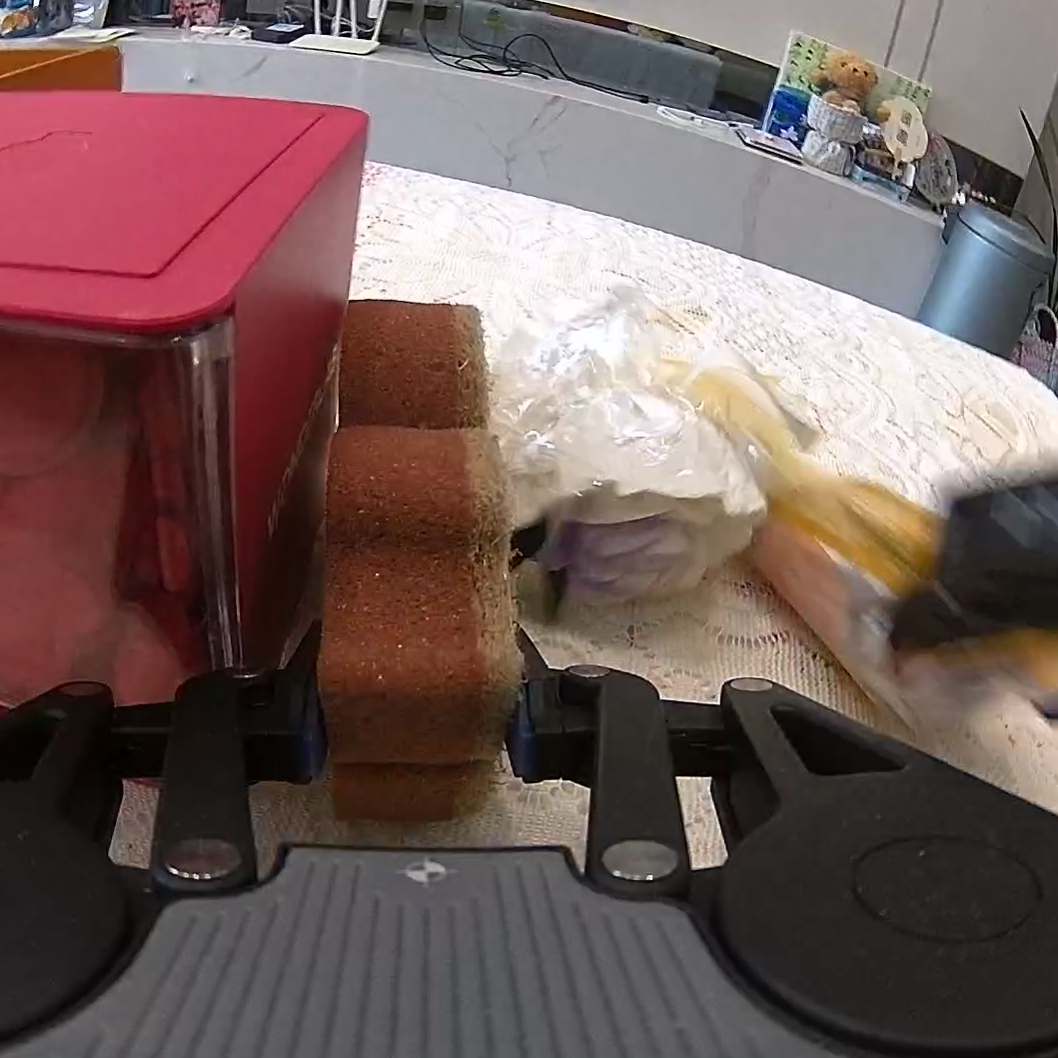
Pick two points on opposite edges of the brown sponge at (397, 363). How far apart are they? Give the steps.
Actual span ≈ 3.0 cm
Endpoints: (341, 361), (486, 368)
Span in pixels = sqrt((486 - 341)^2 + (368 - 361)^2) = 145 px
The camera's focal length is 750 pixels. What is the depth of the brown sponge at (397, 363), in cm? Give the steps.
Distance from the camera = focal length * actual span / span in pixels = 750 * 3.0 / 145 = 15.5 cm
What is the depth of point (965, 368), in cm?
40.3
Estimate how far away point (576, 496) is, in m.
0.181
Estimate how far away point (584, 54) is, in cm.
152.4
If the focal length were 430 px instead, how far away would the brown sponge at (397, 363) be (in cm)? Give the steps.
Distance from the camera = focal length * actual span / span in pixels = 430 * 3.0 / 145 = 8.9 cm
